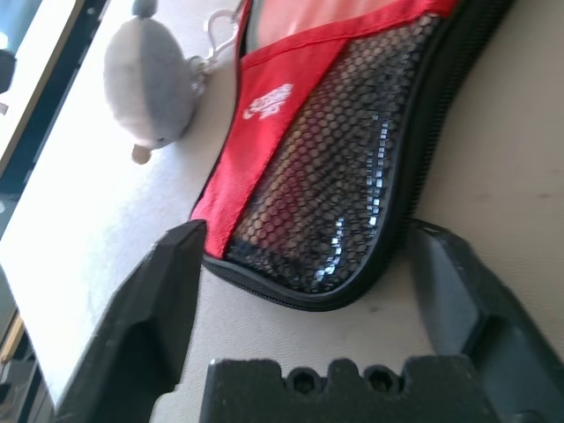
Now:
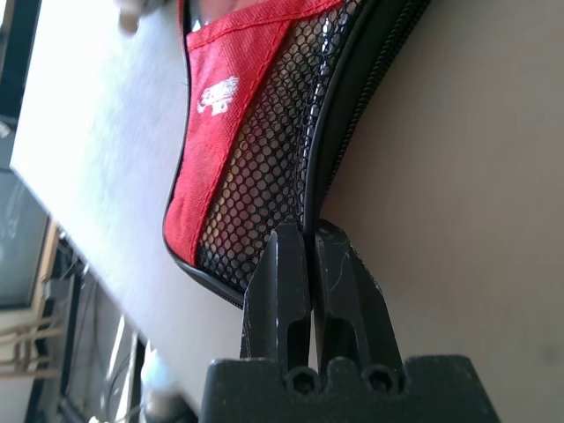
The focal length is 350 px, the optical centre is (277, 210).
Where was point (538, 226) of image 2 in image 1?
out of view
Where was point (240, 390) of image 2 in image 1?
on the gripper
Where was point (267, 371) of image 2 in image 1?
on the gripper
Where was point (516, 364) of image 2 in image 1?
out of view
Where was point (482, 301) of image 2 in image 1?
out of view
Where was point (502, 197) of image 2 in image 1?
out of view
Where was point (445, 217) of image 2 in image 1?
out of view
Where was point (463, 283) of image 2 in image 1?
out of view
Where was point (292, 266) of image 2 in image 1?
on the gripper
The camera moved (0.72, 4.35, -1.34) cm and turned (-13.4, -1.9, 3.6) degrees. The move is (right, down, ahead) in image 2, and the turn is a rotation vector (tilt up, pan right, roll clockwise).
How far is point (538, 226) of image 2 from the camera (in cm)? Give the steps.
Match in image 1: out of view, so can't triangulate
Depth by eye ~ 10.0 cm
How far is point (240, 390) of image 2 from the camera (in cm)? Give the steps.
Match in image 1: it moves with the camera, so can't triangulate
Depth by eye ~ 5.8 cm
